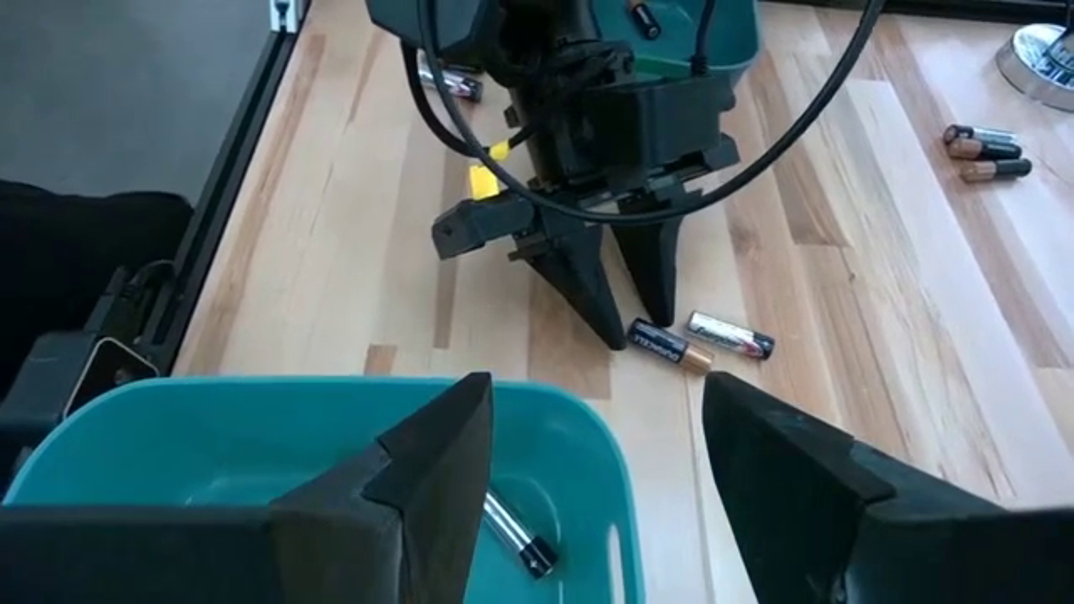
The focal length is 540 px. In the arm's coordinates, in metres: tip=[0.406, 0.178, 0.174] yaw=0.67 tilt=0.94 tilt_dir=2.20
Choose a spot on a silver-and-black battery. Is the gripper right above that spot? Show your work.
Silver-and-black battery: at (527, 546)
Going straight down, the gripper lands at: (549, 542)
Error right in the picture ≈ -0.010 m
Error up in the picture ≈ -0.003 m
Picture right, in the arm's axes = (cos(yaw), sin(yaw)) = (cos(0.67), sin(0.67)) = (0.784, 0.621)
Picture up, in the arm's axes = (-sin(yaw), cos(yaw)) = (-0.621, 0.784)
Move = error right × picture right + error up × picture up = -0.010 × (0.784, 0.621) + (-0.003) × (-0.621, 0.784) = (-0.006, -0.009) m
Target = tip + move = (0.406, 0.178) + (-0.006, -0.009) = (0.400, 0.169) m
Length of the move = √((-0.006)² + (-0.009)²) = 0.011 m
Lined up (within 0.02 m)? 0.011 < 0.02, so yes
